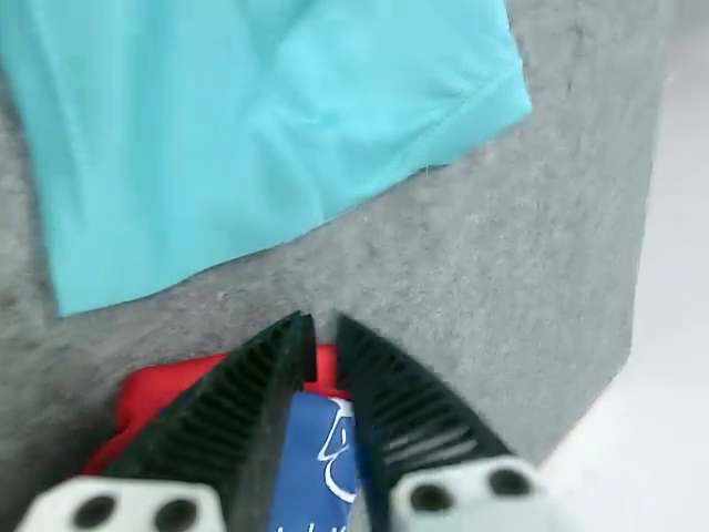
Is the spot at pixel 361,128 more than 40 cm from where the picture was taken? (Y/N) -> N
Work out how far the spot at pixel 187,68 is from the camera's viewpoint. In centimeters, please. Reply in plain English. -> Looking through the camera, the spot at pixel 187,68 is about 17.6 cm away.
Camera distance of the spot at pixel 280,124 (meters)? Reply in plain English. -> The depth of the spot at pixel 280,124 is 0.205 m.
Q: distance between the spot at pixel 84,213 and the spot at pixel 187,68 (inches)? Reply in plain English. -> Going straight from the spot at pixel 84,213 to the spot at pixel 187,68 covers 2.4 in.
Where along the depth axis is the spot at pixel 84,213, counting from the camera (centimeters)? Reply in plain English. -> In this image, the depth of the spot at pixel 84,213 is roughly 16.5 cm.
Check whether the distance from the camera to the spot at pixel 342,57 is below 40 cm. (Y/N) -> Y
